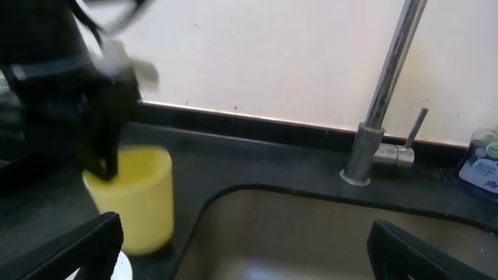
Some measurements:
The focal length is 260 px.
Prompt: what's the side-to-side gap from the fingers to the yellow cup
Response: left 9.6 cm

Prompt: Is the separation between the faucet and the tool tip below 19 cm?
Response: nope

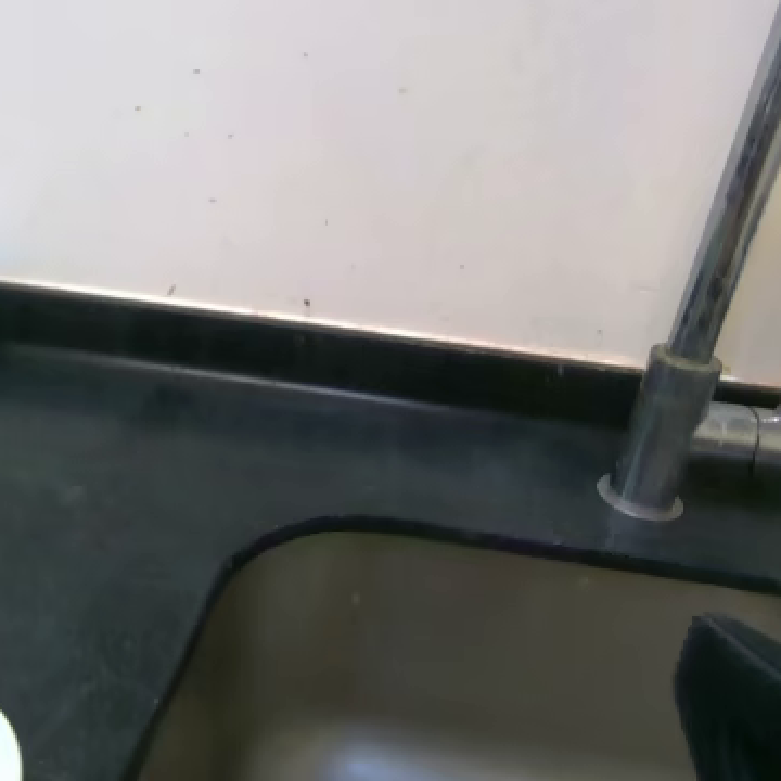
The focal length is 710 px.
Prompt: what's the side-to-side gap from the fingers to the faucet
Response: right 17.8 cm

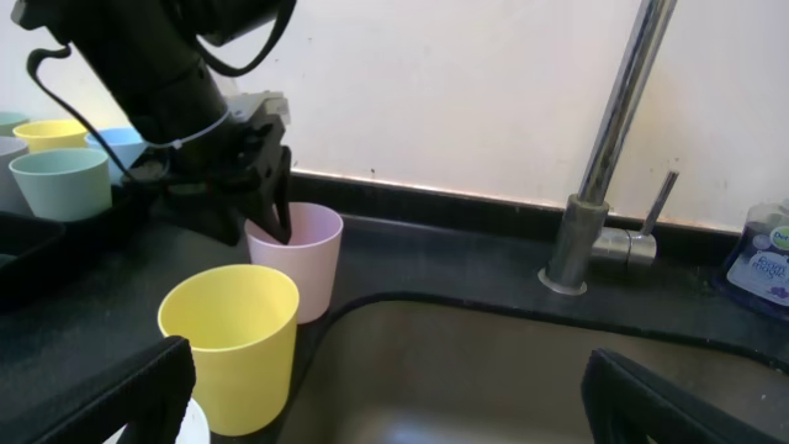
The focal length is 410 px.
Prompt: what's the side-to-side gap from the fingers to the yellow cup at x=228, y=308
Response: left 11.0 cm

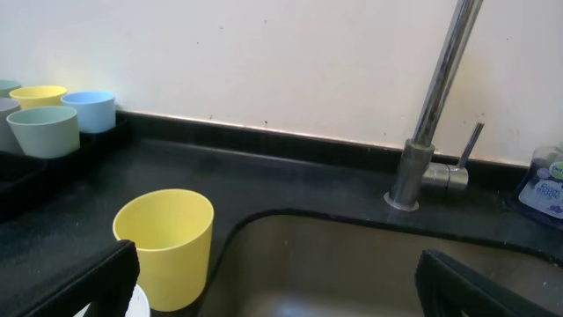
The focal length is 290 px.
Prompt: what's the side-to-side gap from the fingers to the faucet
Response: right 17.7 cm

